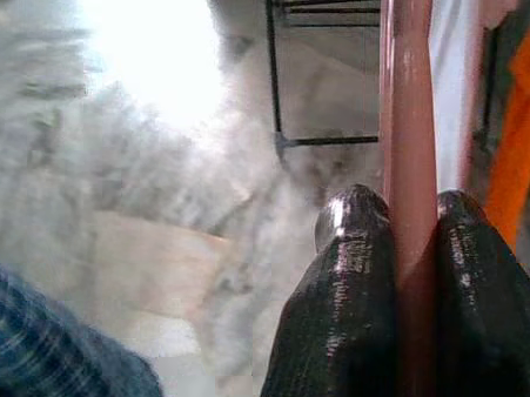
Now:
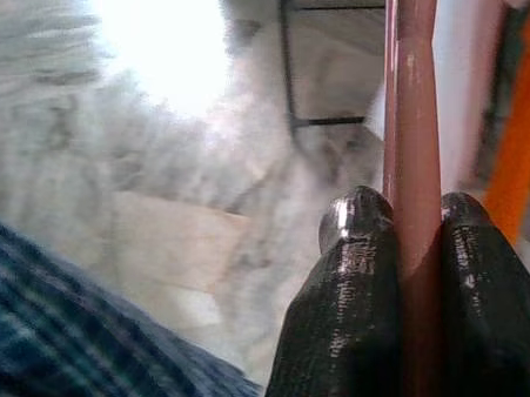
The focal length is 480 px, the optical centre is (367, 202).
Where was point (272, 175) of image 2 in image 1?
[257, 196]
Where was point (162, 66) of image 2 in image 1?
[150, 81]
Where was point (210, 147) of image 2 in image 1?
[195, 166]
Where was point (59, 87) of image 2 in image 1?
[43, 101]
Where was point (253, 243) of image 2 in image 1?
[234, 268]
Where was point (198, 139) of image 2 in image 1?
[182, 157]
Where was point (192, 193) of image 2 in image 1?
[174, 213]
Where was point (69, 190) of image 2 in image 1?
[48, 209]
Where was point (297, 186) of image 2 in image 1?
[283, 207]
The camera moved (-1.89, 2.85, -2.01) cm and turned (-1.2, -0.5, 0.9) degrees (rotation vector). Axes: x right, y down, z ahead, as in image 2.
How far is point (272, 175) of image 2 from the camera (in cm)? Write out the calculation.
In image 1: (257, 196)
Lens distortion: small
Without the rotation = (257, 196) rotated by (1.2, 0.5, -0.9) degrees = (261, 188)
Disparity in y = 188 - 175 = 13 px
Pixels from centre = 188 - 202 = -14 px
Depth = (focal length * move down - pixels from centre * move ahead) / disparity = (480 * 2.85 - (-14) * (-2.01)) / 13 = (1368 - 28.14) / 13 = 1339.86 / 13 = 103.1 cm
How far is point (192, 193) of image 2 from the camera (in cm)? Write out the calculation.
In image 1: (174, 213)
Lens distortion: small
Without the rotation = (174, 213) rotated by (1.2, 0.5, -0.9) degrees = (179, 206)
Disparity in x = 179 - 192 = -13 px
Pixels from centre = 179 - 367 = -188 px
Depth = (focal length * move right - pixels from centre * move ahead) / disparity = (480 * (-1.89) - (-188) * (-2.01)) / (-13) = (-907.2 - 377.88) / (-13) = -1285.08 / (-13) = 98.9 cm
